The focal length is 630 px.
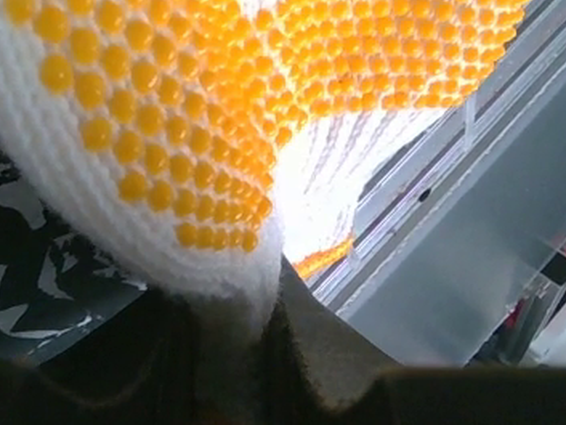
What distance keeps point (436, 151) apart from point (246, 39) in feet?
0.526

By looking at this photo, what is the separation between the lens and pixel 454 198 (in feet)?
0.945

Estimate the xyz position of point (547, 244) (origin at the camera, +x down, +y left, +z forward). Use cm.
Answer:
(2.9, -24.3, 60.0)

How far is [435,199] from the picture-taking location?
269mm

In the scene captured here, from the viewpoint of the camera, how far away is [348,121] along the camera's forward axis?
0.397 feet

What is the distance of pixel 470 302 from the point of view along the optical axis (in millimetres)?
486

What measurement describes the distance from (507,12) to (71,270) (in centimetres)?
10.0

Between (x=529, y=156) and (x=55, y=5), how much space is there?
1.045 feet

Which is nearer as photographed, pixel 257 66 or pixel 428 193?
pixel 257 66

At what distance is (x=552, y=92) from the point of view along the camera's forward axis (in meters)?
0.297

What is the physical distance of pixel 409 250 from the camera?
28.6 cm

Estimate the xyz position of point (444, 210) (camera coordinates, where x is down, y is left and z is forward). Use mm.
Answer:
(-1, -72, 288)

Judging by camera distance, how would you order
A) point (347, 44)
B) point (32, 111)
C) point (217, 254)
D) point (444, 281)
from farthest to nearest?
point (444, 281) > point (347, 44) > point (217, 254) > point (32, 111)

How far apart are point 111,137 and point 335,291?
0.597 ft

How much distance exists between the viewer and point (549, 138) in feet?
1.136

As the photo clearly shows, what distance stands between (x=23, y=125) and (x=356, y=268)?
193mm

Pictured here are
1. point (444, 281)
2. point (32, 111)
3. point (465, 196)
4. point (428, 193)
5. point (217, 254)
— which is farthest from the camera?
point (444, 281)

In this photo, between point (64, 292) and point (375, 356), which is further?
point (64, 292)

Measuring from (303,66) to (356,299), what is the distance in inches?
6.92

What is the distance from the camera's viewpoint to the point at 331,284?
0.239 metres

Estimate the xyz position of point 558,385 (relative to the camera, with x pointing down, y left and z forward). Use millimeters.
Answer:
(9, -15, 35)

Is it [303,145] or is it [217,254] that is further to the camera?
[303,145]

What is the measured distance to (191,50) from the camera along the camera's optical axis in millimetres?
79
